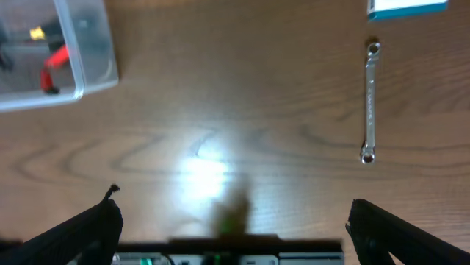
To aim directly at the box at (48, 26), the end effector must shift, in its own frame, up.
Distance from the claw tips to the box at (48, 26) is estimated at 41.9 centimetres.
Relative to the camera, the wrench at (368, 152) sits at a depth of 33.7 centimetres.
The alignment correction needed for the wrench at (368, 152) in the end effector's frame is 19.1 centimetres to the right and 9.6 centimetres down.
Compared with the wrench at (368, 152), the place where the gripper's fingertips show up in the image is lower.
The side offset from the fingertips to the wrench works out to 19.1 centimetres to the right.
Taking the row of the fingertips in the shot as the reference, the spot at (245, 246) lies below it.
